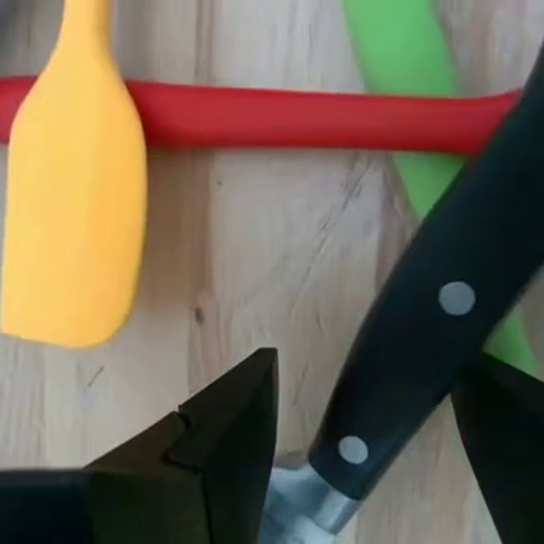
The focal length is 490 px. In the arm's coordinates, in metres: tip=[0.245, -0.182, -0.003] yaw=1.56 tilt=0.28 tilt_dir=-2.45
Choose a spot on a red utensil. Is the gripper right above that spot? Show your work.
Red utensil: pixel (283, 118)
Where the gripper would land: (360, 362)
Error right in the image ≈ -0.015 m
Error up in the image ≈ 0.052 m
Image right, in the arm's axes = (cos(yaw), sin(yaw)) = (cos(1.56), sin(1.56)) = (0.011, 1.000)
Image up, in the arm's axes = (-sin(yaw), cos(yaw)) = (-1.000, 0.011)
Move = error right × image right + error up × image up = -0.015 × (0.011, 1.000) + 0.052 × (-1.000, 0.011) = (-0.052, -0.014) m
Target = tip + move = (0.245, -0.182) + (-0.052, -0.014) = (0.193, -0.196) m
Length of the move = √((-0.052)² + (-0.014)²) = 0.054 m
Lined up (within 0.02 m)? 0.054 ≥ 0.02, so no
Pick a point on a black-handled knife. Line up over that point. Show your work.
Black-handled knife: pixel (478, 257)
Where the gripper would land: (360, 362)
Error right in the image ≈ 0.021 m
Error up in the image ≈ 0.026 m
Image right, in the arm's axes = (cos(yaw), sin(yaw)) = (cos(1.56), sin(1.56)) = (0.011, 1.000)
Image up, in the arm's axes = (-sin(yaw), cos(yaw)) = (-1.000, 0.011)
Move = error right × image right + error up × image up = 0.021 × (0.011, 1.000) + 0.026 × (-1.000, 0.011) = (-0.026, 0.021) m
Target = tip + move = (0.245, -0.182) + (-0.026, 0.021) = (0.219, -0.161) m
Length of the move = √((-0.026)² + 0.021²) = 0.033 m
Lined up before moving (within 0.02 m)? 0.033 ≥ 0.02, so no
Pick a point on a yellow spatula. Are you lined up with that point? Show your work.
Yellow spatula: pixel (73, 174)
Where the gripper would land: (360, 362)
Error right in the image ≈ -0.059 m
Error up in the image ≈ 0.041 m
Image right, in the arm's axes = (cos(yaw), sin(yaw)) = (cos(1.56), sin(1.56)) = (0.011, 1.000)
Image up, in the arm's axes = (-sin(yaw), cos(yaw)) = (-1.000, 0.011)
Move = error right × image right + error up × image up = -0.059 × (0.011, 1.000) + 0.041 × (-1.000, 0.011) = (-0.042, -0.059) m
Target = tip + move = (0.245, -0.182) + (-0.042, -0.059) = (0.203, -0.241) m
Length of the move = √((-0.042)² + (-0.059)²) = 0.072 m
Lined up (within 0.02 m)? 0.072 ≥ 0.02, so no
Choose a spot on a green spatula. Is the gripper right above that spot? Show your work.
Green spatula: pixel (410, 91)
Where the gripper would land: (360, 362)
Error right in the image ≈ 0.010 m
Error up in the image ≈ 0.056 m
Image right, in the arm's axes = (cos(yaw), sin(yaw)) = (cos(1.56), sin(1.56)) = (0.011, 1.000)
Image up, in the arm's axes = (-sin(yaw), cos(yaw)) = (-1.000, 0.011)
Move = error right × image right + error up × image up = 0.010 × (0.011, 1.000) + 0.056 × (-1.000, 0.011) = (-0.056, 0.011) m
Target = tip + move = (0.245, -0.182) + (-0.056, 0.011) = (0.189, -0.171) m
Length of the move = √((-0.056)² + 0.011²) = 0.057 m
Lined up (within 0.02 m)? 0.057 ≥ 0.02, so no
